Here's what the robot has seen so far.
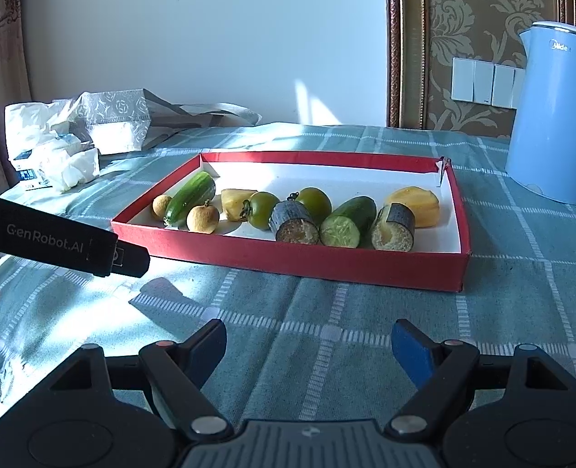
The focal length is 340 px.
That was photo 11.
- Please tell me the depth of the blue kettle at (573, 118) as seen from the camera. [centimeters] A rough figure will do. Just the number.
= 29
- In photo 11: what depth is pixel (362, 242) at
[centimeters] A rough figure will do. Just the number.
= 28
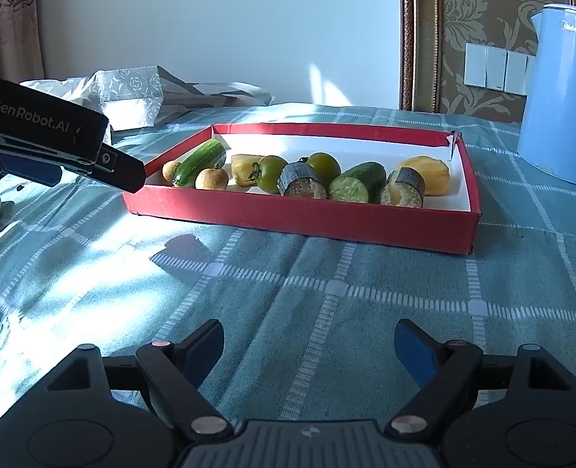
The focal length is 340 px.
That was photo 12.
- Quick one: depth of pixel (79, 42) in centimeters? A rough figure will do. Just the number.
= 86
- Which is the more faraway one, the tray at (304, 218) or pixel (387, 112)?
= pixel (387, 112)
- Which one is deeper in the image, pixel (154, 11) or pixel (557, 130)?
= pixel (154, 11)
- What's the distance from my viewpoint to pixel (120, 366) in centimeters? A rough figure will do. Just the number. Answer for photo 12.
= 8
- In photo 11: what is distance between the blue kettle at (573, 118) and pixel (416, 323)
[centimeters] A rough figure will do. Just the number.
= 34
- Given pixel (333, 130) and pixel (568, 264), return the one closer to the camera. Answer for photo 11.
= pixel (568, 264)
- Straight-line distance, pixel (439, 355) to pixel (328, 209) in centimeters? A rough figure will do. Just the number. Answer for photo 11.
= 22
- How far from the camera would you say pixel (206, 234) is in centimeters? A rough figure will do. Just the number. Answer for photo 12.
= 27
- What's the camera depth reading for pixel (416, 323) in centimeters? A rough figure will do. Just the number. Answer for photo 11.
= 21
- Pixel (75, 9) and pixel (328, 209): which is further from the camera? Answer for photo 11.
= pixel (75, 9)
